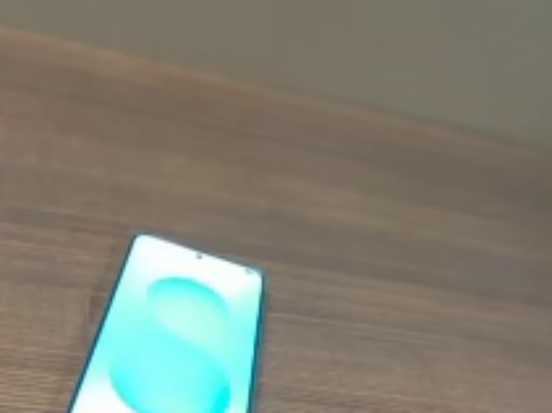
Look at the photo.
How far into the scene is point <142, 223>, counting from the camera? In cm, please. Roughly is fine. Approximately 44 centimeters.
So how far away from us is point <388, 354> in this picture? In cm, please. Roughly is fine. About 42 centimeters from the camera.
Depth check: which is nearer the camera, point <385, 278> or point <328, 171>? Point <385, 278> is closer.
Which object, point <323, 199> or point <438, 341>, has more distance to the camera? I think point <323, 199>.
